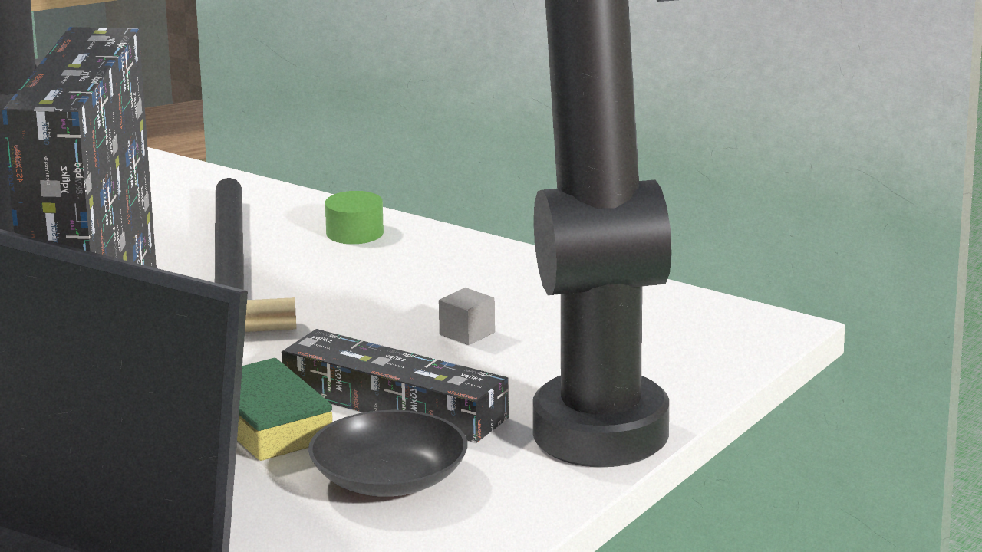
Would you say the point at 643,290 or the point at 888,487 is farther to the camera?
the point at 888,487

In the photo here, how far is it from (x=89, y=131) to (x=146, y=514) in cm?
27.2

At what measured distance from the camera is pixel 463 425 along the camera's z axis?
1.97 m

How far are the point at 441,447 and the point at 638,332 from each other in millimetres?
171

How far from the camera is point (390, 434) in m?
1.96

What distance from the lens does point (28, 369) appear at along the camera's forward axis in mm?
1805

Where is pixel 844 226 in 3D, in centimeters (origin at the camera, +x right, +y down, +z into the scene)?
(32.2, -4.5, 236.9)

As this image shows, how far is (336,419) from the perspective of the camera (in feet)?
6.60

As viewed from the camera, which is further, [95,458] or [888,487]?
[888,487]

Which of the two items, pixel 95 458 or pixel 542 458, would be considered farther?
pixel 542 458

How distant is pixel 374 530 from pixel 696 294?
477 mm

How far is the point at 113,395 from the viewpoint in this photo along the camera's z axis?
5.806 feet

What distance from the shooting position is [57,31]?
347.0 centimetres

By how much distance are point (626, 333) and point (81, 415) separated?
0.41 m

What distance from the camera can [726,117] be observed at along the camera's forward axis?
7.878 ft

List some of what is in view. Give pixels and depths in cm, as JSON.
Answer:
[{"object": "cylinder", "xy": [354, 217], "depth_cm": 231.5}, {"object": "bowl", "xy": [388, 451], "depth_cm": 195.3}]

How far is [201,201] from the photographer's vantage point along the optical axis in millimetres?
2424

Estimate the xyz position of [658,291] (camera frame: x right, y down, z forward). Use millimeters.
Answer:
(143, 13, 2222)
